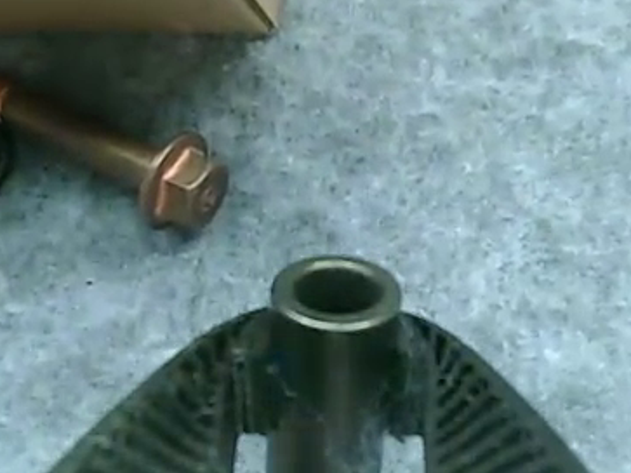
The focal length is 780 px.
Question: Work out how far the sleeve at (331, 360) is from the camera's viewpoint.
Answer: Looking through the camera, the sleeve at (331, 360) is about 109 millimetres away.

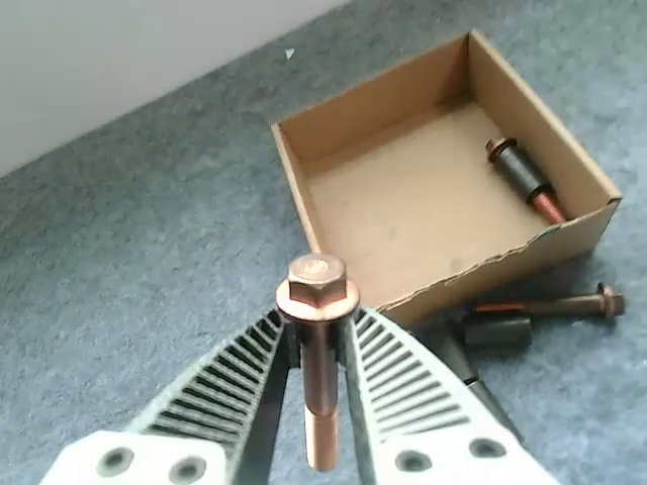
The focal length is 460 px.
Question: Work out how far the copper-orange bolt at (318, 345) is from the camera's viewpoint.
Answer: Looking through the camera, the copper-orange bolt at (318, 345) is about 117 millimetres away.

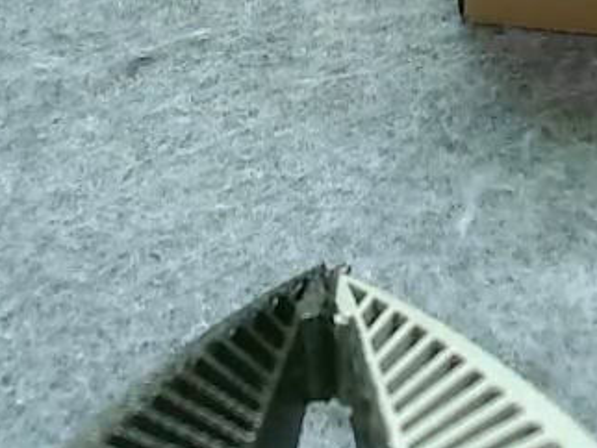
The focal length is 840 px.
Question: Work out how far point (147, 63) is from the camera's viewpoint.
Answer: Looking through the camera, point (147, 63) is about 208 millimetres away.

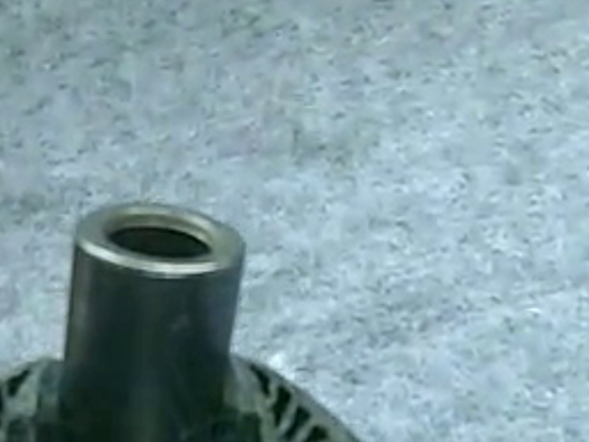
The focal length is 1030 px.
Question: Work out how far point (120, 134) is from the camera's viewpoint.
Answer: Looking through the camera, point (120, 134) is about 259 millimetres away.

